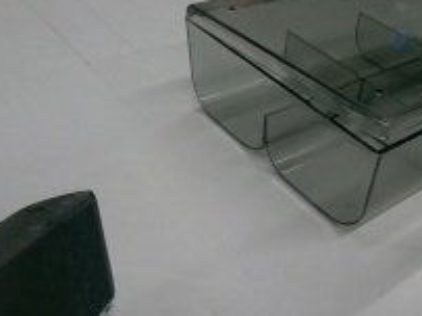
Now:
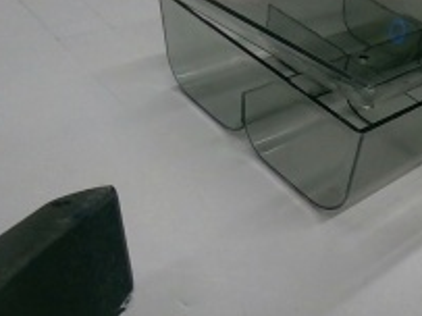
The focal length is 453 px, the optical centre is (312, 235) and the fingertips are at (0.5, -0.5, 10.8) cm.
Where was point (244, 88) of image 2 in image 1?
[265, 110]
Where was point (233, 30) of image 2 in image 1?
[253, 56]
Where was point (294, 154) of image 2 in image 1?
[313, 173]
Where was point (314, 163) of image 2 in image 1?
[333, 181]
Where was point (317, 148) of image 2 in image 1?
[335, 167]
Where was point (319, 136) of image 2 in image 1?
[337, 155]
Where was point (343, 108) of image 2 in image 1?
[360, 129]
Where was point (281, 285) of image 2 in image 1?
[302, 296]
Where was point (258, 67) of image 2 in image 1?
[278, 89]
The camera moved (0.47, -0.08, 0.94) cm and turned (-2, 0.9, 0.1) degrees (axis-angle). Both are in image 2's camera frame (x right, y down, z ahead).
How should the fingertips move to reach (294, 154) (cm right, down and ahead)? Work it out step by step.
In image 1: (313, 173)
Lens distortion: small
Without the rotation = (313, 173) rotated by (2, -0.9, -0.1) degrees = (306, 157)
Disparity in x = 306 - 294 = 12 px
Pixels from centre = 306 - 312 = -6 px
Depth = (focal length × move right - pixels from centre × move ahead) / disparity = (453 × 0.47 - (-6) × 0.94) / 12 = (212.91 - (-5.64)) / 12 = 218.55 / 12 = 18.2 cm
Right of the camera = (x - centre x) × depth / focal length = (294 - 312) × 18.2 / 453 = -0.7 cm
Down from the camera = (y - centre y) × depth / focal length = (154 - 235) × 18.2 / 453 = -3.3 cm
Offset = (right, down, depth) - fingertips = (-0.7, -3.3, 18.2) - (0.5, -0.5, 10.8) = (-1.2, -2.8, 7.4) cm
Between the fingers? no
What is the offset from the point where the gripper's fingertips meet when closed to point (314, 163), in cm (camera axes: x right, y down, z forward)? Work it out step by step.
In image 1: (333, 181)
Lens distortion: small
Without the rotation = (333, 181) rotated by (2, -0.9, -0.1) degrees = (326, 165)
Disparity in x = 326 - 314 = 12 px
Pixels from centre = 326 - 312 = 14 px
Depth = (focal length × move right - pixels from centre × move ahead) / disparity = (453 × 0.47 - 14 × 0.94) / 12 = (212.91 - 13.16) / 12 = 199.75 / 12 = 16.6 cm
Right of the camera = (x - centre x) × depth / focal length = (314 - 312) × 16.6 / 453 = 0.1 cm
Down from the camera = (y - centre y) × depth / focal length = (163 - 235) × 16.6 / 453 = -2.6 cm
Offset = (right, down, depth) - fingertips = (0.1, -2.6, 16.6) - (0.5, -0.5, 10.8) = (-0.4, -2.1, 5.8) cm
Between the fingers? no
